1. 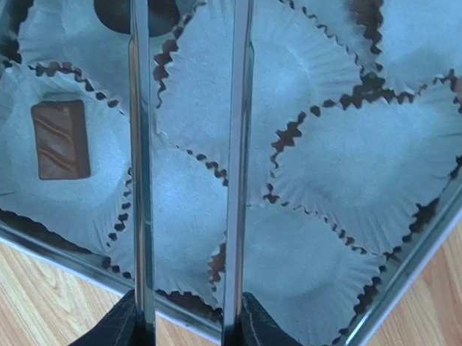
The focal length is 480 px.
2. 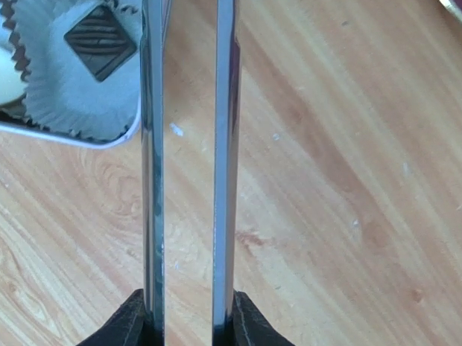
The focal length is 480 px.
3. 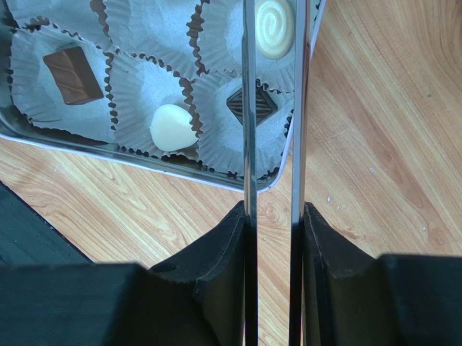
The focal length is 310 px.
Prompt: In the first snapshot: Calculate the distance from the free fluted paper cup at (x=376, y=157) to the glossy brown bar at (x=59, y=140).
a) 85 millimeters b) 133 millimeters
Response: b

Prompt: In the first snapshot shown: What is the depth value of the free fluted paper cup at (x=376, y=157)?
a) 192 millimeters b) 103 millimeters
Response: a

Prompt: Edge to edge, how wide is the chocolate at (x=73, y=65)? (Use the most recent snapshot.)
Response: 24 millimeters

